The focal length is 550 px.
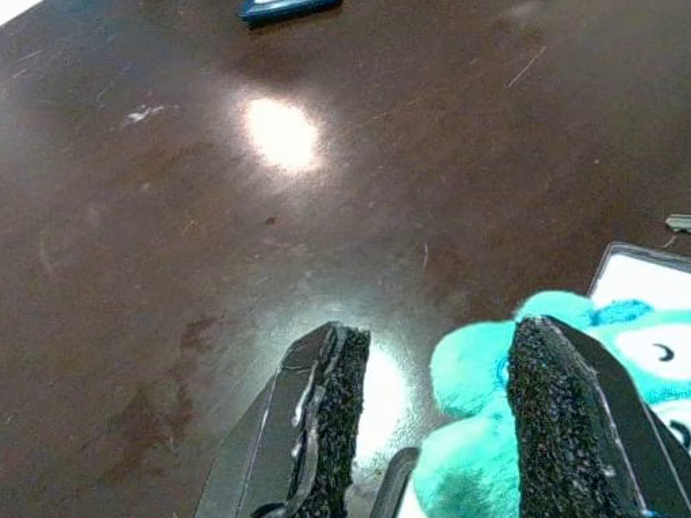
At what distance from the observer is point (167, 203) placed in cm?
31.1

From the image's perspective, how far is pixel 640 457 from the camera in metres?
0.066

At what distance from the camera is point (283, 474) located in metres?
0.070

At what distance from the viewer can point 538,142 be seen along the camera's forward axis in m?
0.244

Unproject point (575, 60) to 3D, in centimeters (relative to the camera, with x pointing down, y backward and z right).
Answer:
(-9.8, -26.8, 11.3)

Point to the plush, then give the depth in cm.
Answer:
[480, 478], 13.3 cm

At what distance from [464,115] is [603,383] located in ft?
0.703

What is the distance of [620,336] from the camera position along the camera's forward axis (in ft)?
0.457

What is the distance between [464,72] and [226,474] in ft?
0.870

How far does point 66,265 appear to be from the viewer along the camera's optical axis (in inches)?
12.08

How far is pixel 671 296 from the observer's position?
0.176 m

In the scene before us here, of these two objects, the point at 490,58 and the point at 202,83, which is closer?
the point at 490,58

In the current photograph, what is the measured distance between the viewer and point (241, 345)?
0.233 metres

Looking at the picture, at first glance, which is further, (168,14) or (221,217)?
(168,14)

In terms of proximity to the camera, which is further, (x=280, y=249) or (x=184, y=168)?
(x=184, y=168)

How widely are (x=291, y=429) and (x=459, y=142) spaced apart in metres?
0.209

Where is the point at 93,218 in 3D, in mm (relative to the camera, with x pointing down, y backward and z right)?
(-23, -326, -143)

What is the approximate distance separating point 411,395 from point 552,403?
112 millimetres
